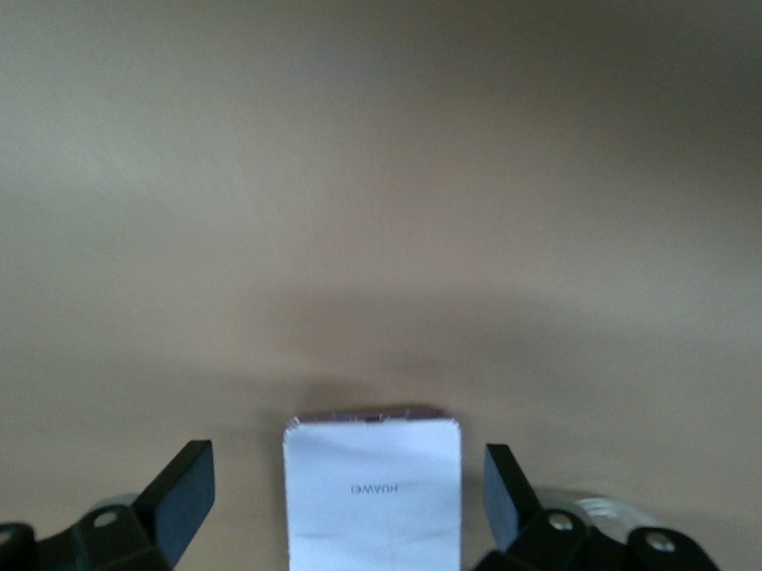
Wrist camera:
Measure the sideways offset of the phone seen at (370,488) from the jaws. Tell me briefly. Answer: Looks like 0.6 centimetres to the right.
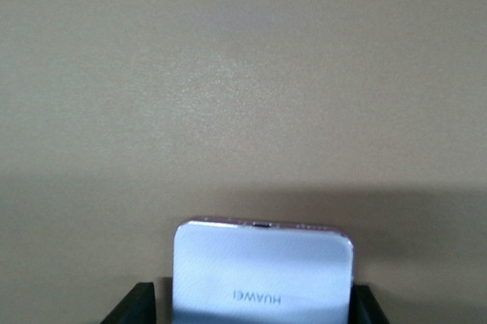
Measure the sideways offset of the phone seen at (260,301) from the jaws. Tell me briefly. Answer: Looks like 0.3 centimetres to the right.
